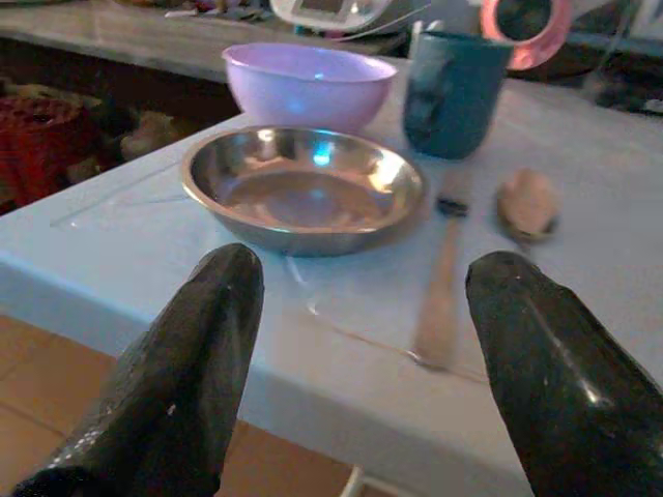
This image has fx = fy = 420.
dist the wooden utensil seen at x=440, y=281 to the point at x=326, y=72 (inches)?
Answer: Roughly 10.4 in.
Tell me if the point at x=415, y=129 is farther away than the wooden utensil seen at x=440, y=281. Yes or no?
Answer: yes
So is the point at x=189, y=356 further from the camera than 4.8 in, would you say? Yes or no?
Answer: no
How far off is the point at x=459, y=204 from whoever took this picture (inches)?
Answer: Looks like 10.7 in.
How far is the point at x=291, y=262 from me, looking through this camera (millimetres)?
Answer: 206 mm from the camera.
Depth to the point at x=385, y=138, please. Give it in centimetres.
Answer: Somewhere near 37.5 cm.
